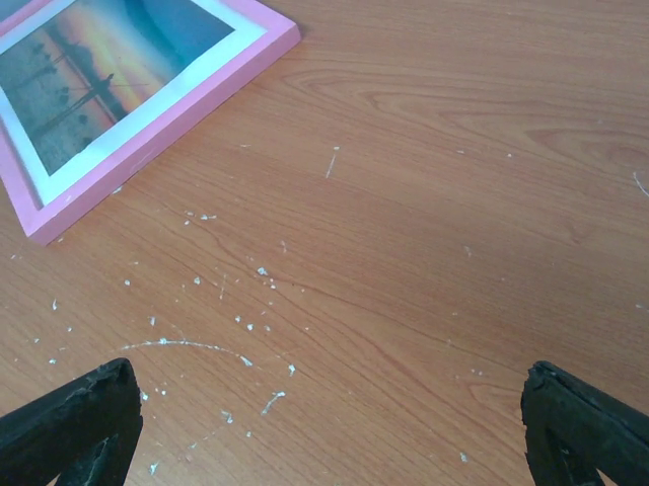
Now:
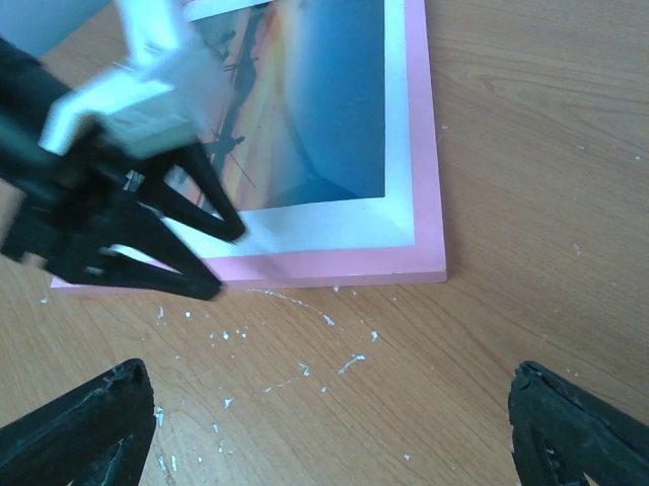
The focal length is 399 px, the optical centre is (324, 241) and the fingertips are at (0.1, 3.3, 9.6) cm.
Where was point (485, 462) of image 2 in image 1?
[409, 477]
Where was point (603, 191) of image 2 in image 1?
[484, 191]
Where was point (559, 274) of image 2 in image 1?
[455, 278]
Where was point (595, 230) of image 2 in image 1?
[480, 229]
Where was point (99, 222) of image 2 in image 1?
out of view
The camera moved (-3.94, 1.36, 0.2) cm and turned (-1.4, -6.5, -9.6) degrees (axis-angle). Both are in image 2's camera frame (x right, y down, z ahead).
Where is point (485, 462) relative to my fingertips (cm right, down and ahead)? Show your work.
Match in image 1: (409, 477)
Lens distortion: small
Without the rotation = (409, 477) rotated by (1.4, 6.5, 9.6) degrees = (415, 484)
Parallax in x = 415 - 485 = -70 px
Pixels from centre = 415 - 324 = 91 px
Depth = (focal length · move right - pixels from centre · move ahead) / parallax = (399 · (-3.94) - 91 · 0.2) / (-70) = (-1572.06 - 18.2) / (-70) = -1590.26 / (-70) = 22.7 cm
Right of the camera ≈ 9.3 cm
Down from the camera ≈ 12.8 cm
From the fingertips = (right, down, depth) - fingertips = (9.3, 12.8, 22.7) - (0.1, 3.3, 9.6) = (9.2, 9.5, 13.1) cm
Would closing now pinch that exact spot? no
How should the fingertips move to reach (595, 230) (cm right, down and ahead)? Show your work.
Match in image 1: (480, 229)
Lens distortion: small
Without the rotation = (480, 229) rotated by (1.4, 6.5, 9.6) degrees = (535, 250)
Parallax in x = 535 - 595 = -60 px
Pixels from centre = 535 - 324 = 211 px
Depth = (focal length · move right - pixels from centre · move ahead) / parallax = (399 · (-3.94) - 211 · 0.2) / (-60) = (-1572.06 - 42.2) / (-60) = -1614.26 / (-60) = 26.9 cm
Right of the camera ≈ 18.6 cm
Down from the camera ≈ -0.7 cm
From the fingertips = (right, down, depth) - fingertips = (18.6, -0.7, 26.9) - (0.1, 3.3, 9.6) = (18.5, -4.0, 17.3) cm
Would closing now pinch that exact spot? no
